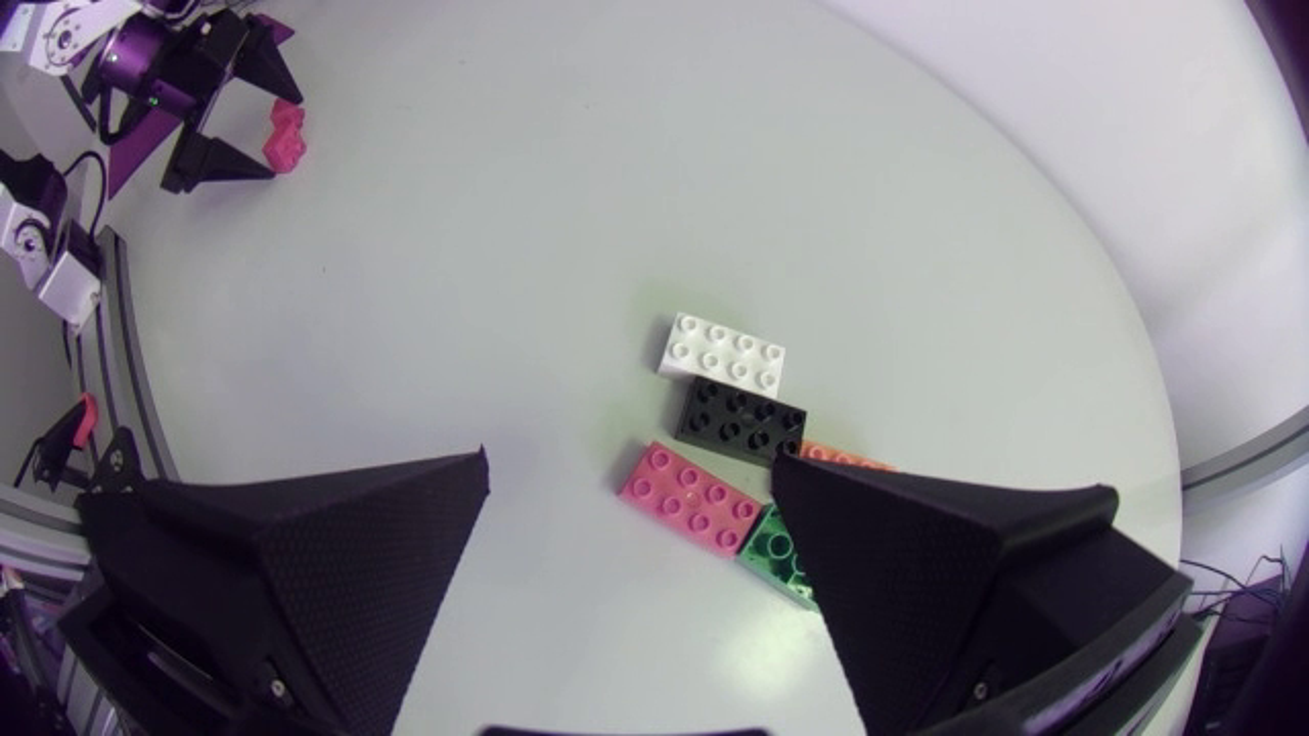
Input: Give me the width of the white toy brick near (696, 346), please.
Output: About 30 mm.
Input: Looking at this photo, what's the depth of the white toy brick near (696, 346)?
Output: About 244 mm.
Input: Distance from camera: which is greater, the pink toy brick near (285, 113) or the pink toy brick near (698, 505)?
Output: The pink toy brick near (285, 113).
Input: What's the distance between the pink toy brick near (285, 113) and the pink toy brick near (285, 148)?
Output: About 47 mm.
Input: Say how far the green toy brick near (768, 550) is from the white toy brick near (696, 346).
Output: About 111 mm.
